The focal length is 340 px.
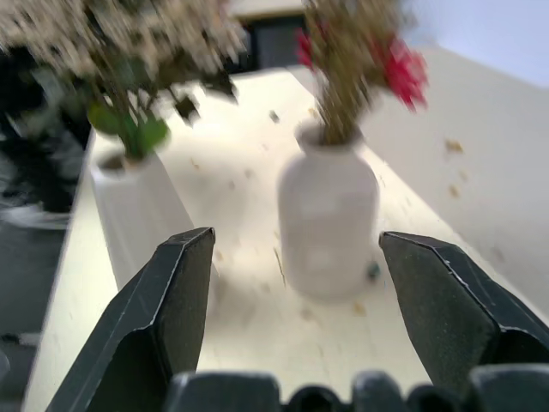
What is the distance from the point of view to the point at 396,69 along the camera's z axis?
190mm

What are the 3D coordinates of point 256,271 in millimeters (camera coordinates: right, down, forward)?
(-13, 62, 317)

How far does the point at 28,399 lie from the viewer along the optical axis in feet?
0.796

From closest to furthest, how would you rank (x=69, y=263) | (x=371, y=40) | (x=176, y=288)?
(x=176, y=288) < (x=371, y=40) < (x=69, y=263)

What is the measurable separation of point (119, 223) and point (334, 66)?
16.3 centimetres

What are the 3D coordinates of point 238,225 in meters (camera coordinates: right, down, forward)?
(-0.035, 0.021, 0.371)

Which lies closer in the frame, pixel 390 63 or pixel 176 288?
pixel 176 288

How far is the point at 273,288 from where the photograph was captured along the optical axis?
0.301 m

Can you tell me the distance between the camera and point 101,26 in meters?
0.158

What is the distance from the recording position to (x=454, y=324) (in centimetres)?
6.8

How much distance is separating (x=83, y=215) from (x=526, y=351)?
429 millimetres

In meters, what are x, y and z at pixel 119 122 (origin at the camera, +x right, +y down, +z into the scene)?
(-0.088, -0.049, 0.198)

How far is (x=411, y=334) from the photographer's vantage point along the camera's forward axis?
0.087m

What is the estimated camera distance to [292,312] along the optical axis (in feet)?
0.930

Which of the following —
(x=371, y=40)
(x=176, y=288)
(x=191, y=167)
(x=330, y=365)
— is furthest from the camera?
(x=191, y=167)

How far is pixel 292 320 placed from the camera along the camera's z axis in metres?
0.277

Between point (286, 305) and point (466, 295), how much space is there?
23.4cm

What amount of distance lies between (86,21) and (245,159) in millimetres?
329

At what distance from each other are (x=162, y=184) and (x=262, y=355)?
0.484 ft

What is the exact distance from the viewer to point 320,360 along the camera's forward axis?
251mm

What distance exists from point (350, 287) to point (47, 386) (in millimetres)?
245

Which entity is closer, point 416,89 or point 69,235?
point 416,89

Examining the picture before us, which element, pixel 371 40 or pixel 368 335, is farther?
pixel 368 335
